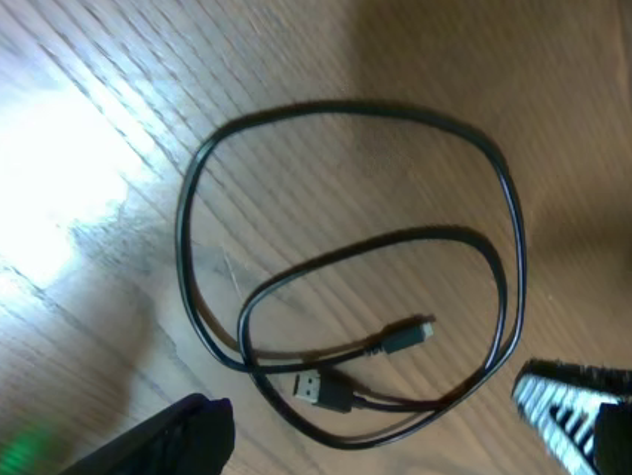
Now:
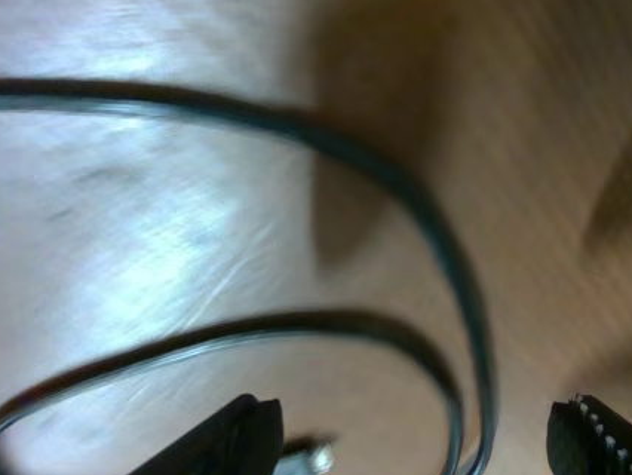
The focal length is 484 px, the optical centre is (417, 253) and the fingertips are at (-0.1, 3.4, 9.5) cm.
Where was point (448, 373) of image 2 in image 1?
[501, 259]
